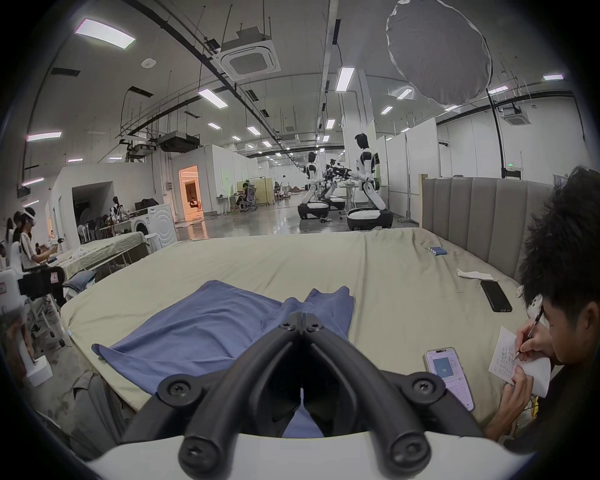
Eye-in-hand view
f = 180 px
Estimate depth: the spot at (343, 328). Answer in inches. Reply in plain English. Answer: The distance from the camera to the spot at (343, 328) is 13.5 in.
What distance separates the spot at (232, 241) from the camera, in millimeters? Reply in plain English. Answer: The estimated depth of the spot at (232, 241) from the camera is 1140 mm.
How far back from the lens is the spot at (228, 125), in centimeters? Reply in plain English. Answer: The spot at (228, 125) appears at a camera distance of 726.1 cm.
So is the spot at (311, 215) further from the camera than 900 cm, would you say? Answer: No
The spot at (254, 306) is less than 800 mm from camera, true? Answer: Yes
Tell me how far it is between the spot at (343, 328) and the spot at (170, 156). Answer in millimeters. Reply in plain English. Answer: The distance separating the spot at (343, 328) and the spot at (170, 156) is roughly 9311 mm.
